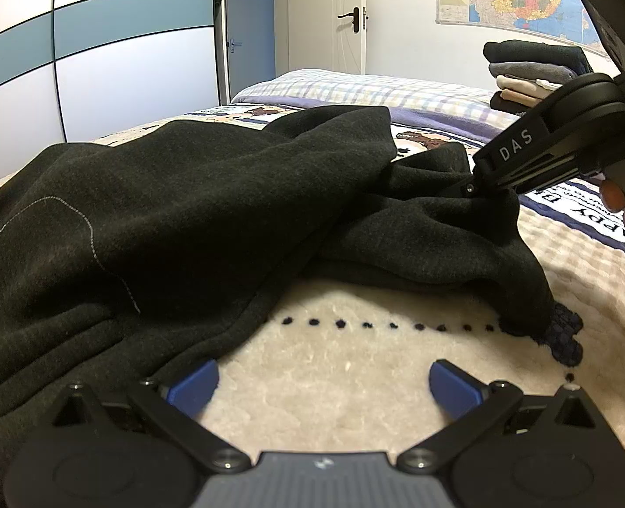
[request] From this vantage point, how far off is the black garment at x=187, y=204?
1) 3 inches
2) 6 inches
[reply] 2) 6 inches
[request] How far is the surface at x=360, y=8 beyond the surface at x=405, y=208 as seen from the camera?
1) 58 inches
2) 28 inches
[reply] 1) 58 inches
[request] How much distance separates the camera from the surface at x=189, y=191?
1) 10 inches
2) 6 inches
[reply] 2) 6 inches
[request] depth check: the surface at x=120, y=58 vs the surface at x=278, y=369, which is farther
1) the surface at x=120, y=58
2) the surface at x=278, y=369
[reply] 1) the surface at x=120, y=58
